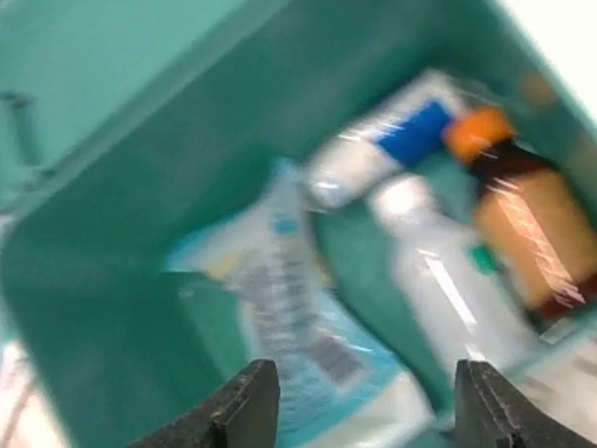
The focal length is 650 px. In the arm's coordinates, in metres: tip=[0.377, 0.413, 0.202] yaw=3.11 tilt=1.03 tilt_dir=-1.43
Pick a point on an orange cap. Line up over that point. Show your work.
Orange cap: at (485, 126)
Going straight down, the gripper lands at: (478, 373)
Error right in the picture ~ 0.013 m
Error up in the picture ~ 0.109 m
Picture right, in the arm's axes = (cos(yaw), sin(yaw)) = (cos(3.11), sin(3.11)) = (-1.000, 0.032)
Picture up, in the arm's axes = (-sin(yaw), cos(yaw)) = (-0.032, -1.000)
Move = error right * picture right + error up * picture up = 0.013 * (-1.000, 0.032) + 0.109 * (-0.032, -1.000) = (-0.016, -0.109) m
Target = tip + move = (0.377, 0.413) + (-0.016, -0.109) = (0.361, 0.304) m
Distance to move = sqrt((-0.016)**2 + (-0.109)**2) = 0.110 m
Lined up already (within 0.02 m)? 0.110 >= 0.02, so no
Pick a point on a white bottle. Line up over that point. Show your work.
White bottle: at (467, 315)
Going straight down, the gripper lands at: (478, 373)
Error right in the picture ~ 0.002 m
Error up in the picture ~ 0.024 m
Picture right, in the arm's axes = (cos(yaw), sin(yaw)) = (cos(3.11), sin(3.11)) = (-1.000, 0.032)
Picture up, in the arm's axes = (-sin(yaw), cos(yaw)) = (-0.032, -1.000)
Move = error right * picture right + error up * picture up = 0.002 * (-1.000, 0.032) + 0.024 * (-0.032, -1.000) = (-0.003, -0.024) m
Target = tip + move = (0.377, 0.413) + (-0.003, -0.024) = (0.374, 0.389) m
Distance to move = sqrt((-0.003)**2 + (-0.024)**2) = 0.024 m
Lined up already (within 0.02 m)? 0.024 >= 0.02, so no
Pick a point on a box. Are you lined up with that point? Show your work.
Box: at (141, 46)
Going straight down, the gripper lands at: (478, 373)
Error right in the picture ~ -0.131 m
Error up in the picture ~ 0.143 m
Picture right, in the arm's axes = (cos(yaw), sin(yaw)) = (cos(3.11), sin(3.11)) = (-1.000, 0.032)
Picture up, in the arm's axes = (-sin(yaw), cos(yaw)) = (-0.032, -1.000)
Move = error right * picture right + error up * picture up = -0.131 * (-1.000, 0.032) + 0.143 * (-0.032, -1.000) = (0.126, -0.147) m
Target = tip + move = (0.377, 0.413) + (0.126, -0.147) = (0.503, 0.266) m
Distance to move = sqrt(0.126**2 + (-0.147)**2) = 0.194 m
Lined up (within 0.02 m)? 0.194 >= 0.02, so no
